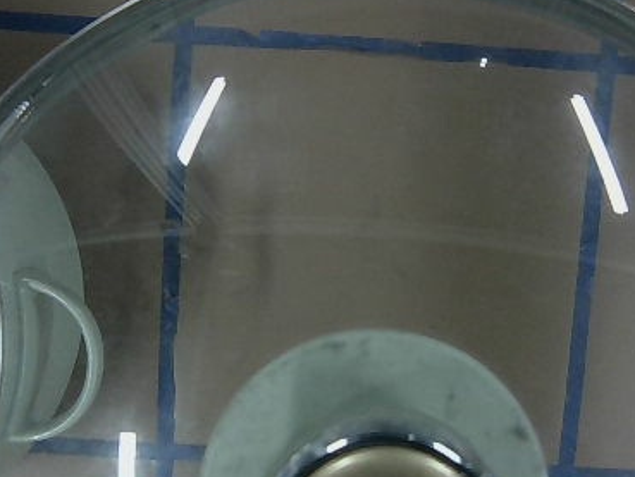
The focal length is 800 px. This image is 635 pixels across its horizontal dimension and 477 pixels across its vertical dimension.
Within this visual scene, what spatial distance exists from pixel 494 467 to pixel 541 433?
1.094 ft

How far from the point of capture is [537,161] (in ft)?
1.483

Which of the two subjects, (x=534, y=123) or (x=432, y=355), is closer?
(x=432, y=355)

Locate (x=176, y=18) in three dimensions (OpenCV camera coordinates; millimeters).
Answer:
(-32, -50, 186)

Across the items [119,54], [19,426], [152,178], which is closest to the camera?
[119,54]

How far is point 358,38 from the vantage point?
0.444m

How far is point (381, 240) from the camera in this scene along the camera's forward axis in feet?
1.488

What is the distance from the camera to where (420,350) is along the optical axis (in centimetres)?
15.5

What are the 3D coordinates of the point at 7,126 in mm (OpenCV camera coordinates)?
(-72, -26, 187)

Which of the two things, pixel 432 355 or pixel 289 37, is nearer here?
pixel 432 355

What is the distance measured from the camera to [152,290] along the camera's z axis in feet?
1.485

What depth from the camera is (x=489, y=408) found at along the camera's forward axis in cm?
15.4

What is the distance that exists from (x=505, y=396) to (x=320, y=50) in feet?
1.051

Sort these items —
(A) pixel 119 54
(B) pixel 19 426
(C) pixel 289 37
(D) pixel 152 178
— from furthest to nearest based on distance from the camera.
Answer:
(C) pixel 289 37 > (D) pixel 152 178 > (B) pixel 19 426 > (A) pixel 119 54

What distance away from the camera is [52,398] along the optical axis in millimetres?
354

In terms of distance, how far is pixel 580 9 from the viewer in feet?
0.616

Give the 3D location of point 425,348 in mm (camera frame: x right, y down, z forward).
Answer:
(21, 22, 155)

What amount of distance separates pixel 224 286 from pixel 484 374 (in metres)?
0.310

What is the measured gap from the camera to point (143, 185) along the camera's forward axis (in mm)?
409

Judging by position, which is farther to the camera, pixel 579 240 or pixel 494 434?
pixel 579 240

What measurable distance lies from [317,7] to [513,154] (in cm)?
13.5

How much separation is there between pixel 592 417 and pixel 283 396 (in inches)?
14.20
